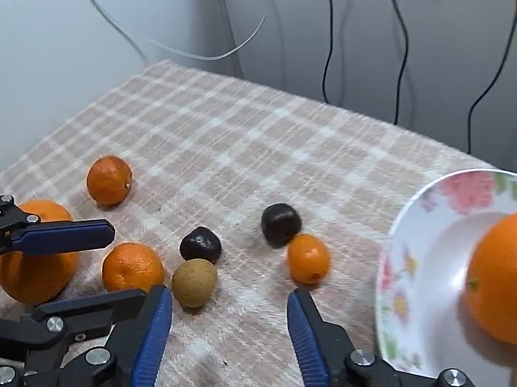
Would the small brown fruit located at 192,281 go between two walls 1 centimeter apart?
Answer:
no
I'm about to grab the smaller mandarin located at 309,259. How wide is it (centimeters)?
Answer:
2.3 centimeters
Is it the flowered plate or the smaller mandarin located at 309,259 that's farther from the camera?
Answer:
the smaller mandarin
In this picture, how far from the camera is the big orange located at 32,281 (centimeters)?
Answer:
17.5 centimeters
